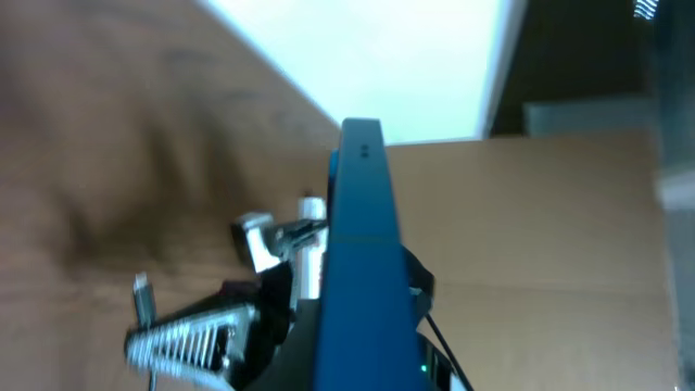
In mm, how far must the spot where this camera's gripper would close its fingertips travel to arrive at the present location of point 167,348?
193

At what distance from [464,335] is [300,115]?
2.359 feet

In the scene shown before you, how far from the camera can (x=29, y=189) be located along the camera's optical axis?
0.246 metres

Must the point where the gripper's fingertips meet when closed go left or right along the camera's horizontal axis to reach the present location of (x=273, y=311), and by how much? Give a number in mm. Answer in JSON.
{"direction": "left", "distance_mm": 58}

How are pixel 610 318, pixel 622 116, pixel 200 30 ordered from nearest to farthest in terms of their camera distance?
pixel 200 30 < pixel 610 318 < pixel 622 116

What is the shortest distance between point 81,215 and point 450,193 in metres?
0.886

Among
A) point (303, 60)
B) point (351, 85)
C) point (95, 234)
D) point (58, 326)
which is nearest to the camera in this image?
point (58, 326)

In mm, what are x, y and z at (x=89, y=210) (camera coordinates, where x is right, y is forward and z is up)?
(-214, 287, -12)

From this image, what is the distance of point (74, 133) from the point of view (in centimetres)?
27.6

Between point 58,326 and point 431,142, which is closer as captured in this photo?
point 58,326

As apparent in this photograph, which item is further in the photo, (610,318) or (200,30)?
(610,318)

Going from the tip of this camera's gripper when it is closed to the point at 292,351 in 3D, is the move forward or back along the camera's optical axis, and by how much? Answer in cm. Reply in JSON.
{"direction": "back", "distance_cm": 2.8}

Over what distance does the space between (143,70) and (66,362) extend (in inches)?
10.28

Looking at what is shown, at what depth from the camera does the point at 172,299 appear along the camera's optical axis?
1.216 feet

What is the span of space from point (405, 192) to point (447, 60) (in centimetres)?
52.7

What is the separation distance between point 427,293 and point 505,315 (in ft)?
2.489

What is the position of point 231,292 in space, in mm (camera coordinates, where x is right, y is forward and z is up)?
(-95, 282, -78)

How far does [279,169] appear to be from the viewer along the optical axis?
60.5 cm

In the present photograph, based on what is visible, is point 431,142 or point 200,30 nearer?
point 200,30

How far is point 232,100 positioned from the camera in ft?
1.576

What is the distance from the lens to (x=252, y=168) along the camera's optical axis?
0.526 meters

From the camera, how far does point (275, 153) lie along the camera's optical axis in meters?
0.594

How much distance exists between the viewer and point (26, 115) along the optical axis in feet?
0.806

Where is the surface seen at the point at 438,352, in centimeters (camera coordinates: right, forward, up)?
(8.6, 34.3, -15.3)

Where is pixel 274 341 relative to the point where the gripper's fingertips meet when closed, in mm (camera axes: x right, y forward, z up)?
(-56, 169, -76)

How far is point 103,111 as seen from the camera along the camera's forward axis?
301mm

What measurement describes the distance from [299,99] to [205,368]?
21.42 inches
